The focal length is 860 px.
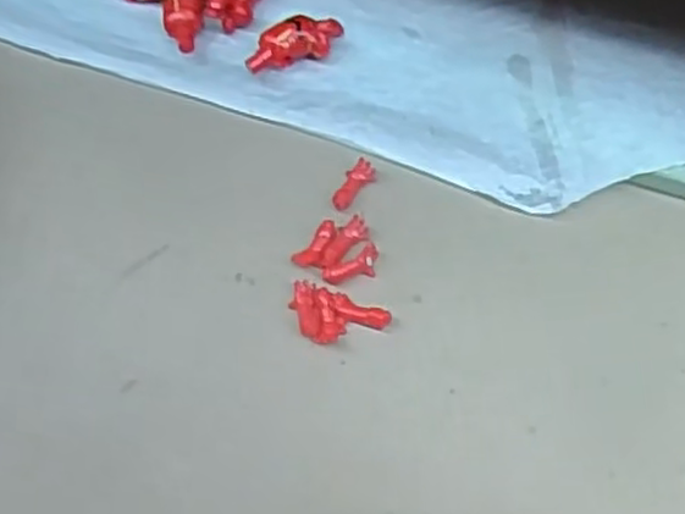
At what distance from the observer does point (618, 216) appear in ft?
1.078

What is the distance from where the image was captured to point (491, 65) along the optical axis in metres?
0.350

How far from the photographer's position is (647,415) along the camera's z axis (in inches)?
11.69

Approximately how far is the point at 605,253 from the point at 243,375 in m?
0.143

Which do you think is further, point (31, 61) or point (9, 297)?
point (31, 61)

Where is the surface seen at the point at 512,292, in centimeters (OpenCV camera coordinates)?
(6.4, 1.3, 32.2)

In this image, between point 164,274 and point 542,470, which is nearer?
point 542,470

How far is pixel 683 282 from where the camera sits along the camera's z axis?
0.317m

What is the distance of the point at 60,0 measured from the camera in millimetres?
386

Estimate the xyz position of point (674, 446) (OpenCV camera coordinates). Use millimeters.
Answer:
(115, 66, 291)

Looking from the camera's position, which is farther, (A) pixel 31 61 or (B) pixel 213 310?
(A) pixel 31 61

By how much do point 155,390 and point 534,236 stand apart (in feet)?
0.502

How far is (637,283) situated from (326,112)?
0.143m

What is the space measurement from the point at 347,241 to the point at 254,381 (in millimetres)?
64

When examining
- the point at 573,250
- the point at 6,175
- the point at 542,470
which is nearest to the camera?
the point at 542,470

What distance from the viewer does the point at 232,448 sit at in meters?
0.305

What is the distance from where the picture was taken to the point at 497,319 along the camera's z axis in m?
0.319

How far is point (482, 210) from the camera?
337 millimetres

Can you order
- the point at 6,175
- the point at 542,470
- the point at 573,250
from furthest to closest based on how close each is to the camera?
the point at 6,175 > the point at 573,250 > the point at 542,470

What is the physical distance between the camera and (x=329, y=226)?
33.6cm

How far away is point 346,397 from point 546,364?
0.241ft

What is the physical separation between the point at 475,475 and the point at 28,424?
0.159 metres

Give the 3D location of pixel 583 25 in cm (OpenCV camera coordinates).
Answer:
(10.0, -9.7, 35.3)
